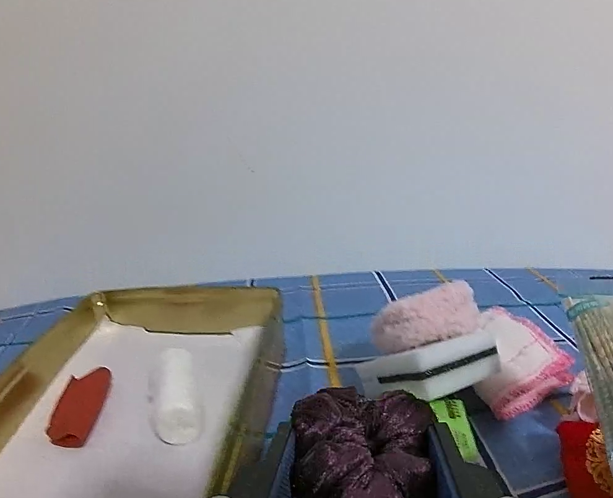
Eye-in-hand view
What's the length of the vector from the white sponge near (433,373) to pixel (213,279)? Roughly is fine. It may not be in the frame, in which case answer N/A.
~275 mm
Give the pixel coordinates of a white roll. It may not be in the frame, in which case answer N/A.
(178,397)
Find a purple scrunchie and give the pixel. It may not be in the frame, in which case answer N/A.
(361,465)
